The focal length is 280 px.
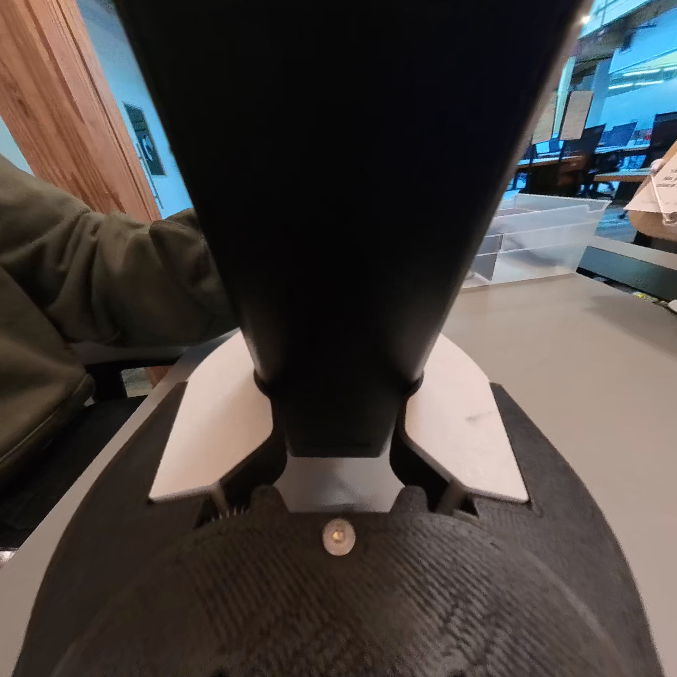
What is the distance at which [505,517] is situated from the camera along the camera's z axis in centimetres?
5.7

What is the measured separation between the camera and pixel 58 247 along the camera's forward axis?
0.941 feet

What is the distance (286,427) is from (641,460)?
0.740ft

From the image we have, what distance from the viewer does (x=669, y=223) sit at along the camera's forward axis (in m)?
0.262

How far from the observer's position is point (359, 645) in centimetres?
3.9

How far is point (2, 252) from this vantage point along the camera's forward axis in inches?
10.56

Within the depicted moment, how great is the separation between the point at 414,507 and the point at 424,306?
42mm

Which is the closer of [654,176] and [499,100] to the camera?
[499,100]

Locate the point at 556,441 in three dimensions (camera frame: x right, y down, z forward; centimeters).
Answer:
(15.0, 7.1, 19.6)

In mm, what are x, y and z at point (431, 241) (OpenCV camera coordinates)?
(17, -17, 51)

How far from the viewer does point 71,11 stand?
63.2 centimetres

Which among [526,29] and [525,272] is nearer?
[526,29]

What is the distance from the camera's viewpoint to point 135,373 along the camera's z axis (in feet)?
5.195

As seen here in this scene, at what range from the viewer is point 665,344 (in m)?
0.271

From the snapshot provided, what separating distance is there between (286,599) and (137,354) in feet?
1.507

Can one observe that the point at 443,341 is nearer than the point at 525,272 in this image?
Yes

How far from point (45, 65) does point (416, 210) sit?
3.193 ft
